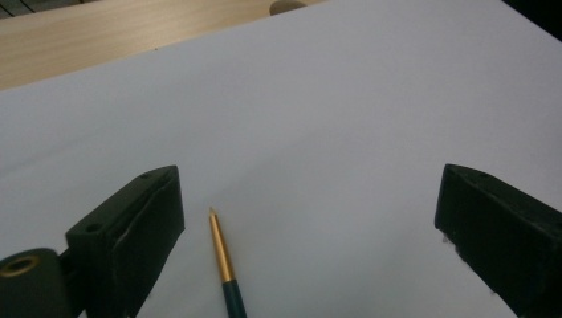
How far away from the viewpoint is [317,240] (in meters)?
0.164

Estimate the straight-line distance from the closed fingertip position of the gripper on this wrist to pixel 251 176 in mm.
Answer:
69

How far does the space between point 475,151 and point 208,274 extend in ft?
0.694

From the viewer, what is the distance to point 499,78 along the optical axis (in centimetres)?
27.2

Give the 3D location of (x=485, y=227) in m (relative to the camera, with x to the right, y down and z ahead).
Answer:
(0.052, 0.017, 0.072)

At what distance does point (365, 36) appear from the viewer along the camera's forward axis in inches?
10.64

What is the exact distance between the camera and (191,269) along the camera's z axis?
0.144 m

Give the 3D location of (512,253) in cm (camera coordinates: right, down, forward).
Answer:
(5.3, 2.2, 6.5)

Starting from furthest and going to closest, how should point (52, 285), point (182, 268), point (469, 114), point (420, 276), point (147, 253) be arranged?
point (469, 114) → point (420, 276) → point (182, 268) → point (147, 253) → point (52, 285)

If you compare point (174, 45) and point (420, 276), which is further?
point (174, 45)

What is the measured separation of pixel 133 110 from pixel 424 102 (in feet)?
0.729

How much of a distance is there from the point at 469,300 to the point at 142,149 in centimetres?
21.0

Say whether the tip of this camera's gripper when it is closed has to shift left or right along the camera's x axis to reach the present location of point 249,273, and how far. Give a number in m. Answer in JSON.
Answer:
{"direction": "left", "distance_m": 0.026}

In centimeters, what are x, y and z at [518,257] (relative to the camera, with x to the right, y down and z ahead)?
(5.3, 2.2, 6.4)

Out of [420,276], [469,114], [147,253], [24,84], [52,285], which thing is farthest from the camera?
[469,114]

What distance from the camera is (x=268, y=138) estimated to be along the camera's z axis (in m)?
0.193

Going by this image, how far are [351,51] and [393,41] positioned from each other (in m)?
0.050

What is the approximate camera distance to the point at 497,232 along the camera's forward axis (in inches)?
2.71

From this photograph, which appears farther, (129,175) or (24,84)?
(24,84)

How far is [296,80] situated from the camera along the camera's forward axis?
0.226 m

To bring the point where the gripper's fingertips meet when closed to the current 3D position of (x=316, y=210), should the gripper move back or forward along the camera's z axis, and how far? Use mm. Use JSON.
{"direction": "forward", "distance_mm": 60}

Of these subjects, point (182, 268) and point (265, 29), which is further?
point (265, 29)

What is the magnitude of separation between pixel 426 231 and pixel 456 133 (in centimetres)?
9.5

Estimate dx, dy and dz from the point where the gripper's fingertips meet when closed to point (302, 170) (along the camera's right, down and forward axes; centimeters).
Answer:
(0.4, 0.0, 7.2)

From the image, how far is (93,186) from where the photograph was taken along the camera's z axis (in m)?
0.155

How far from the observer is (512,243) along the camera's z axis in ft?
0.213

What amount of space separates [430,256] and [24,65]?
0.984ft
